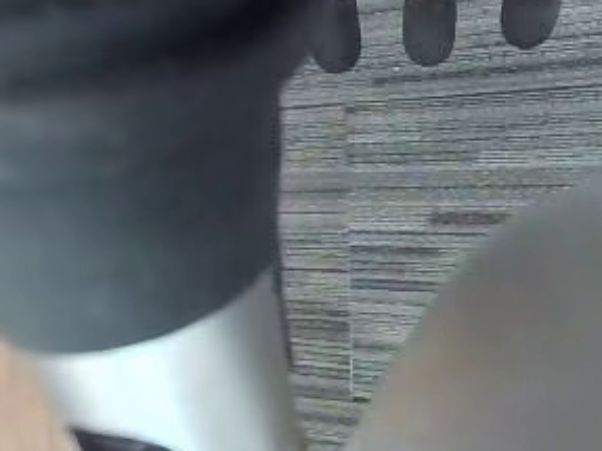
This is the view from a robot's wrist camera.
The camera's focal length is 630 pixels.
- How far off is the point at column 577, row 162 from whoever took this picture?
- Approximately 56.3 centimeters
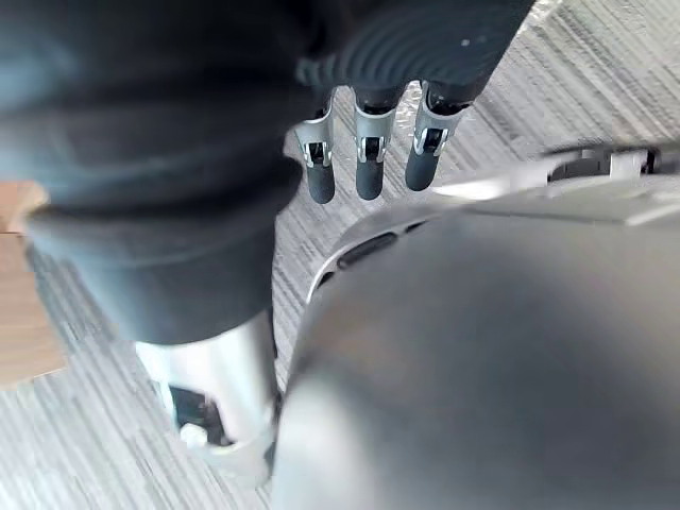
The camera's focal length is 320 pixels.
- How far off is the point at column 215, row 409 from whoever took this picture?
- Approximately 7.0 centimeters
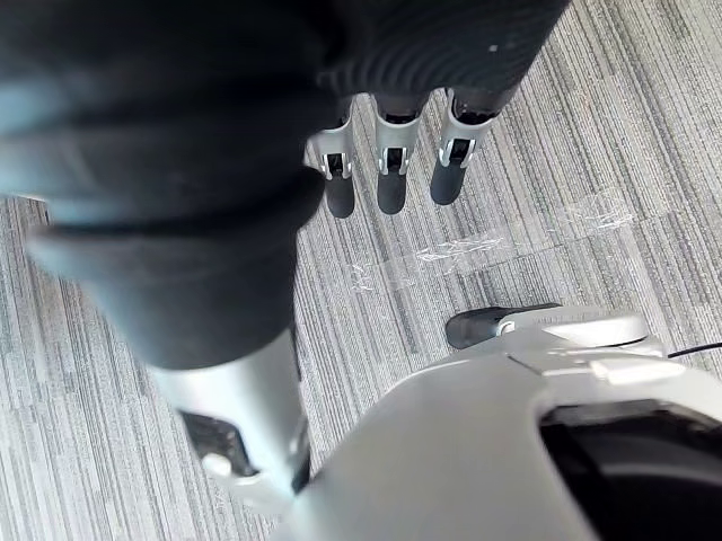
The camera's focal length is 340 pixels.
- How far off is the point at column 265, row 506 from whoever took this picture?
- Approximately 8.5 centimeters
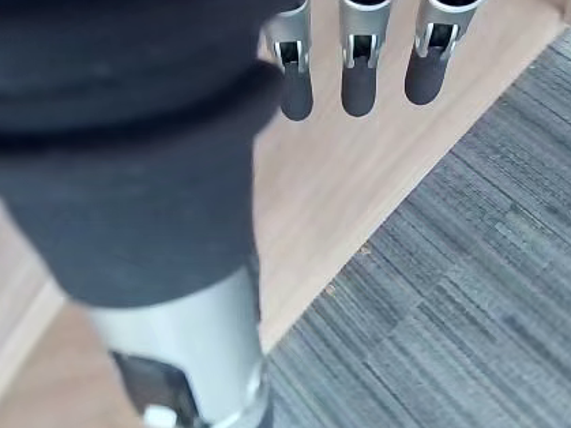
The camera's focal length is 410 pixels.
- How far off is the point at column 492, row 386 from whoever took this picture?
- Approximately 53.6 centimeters
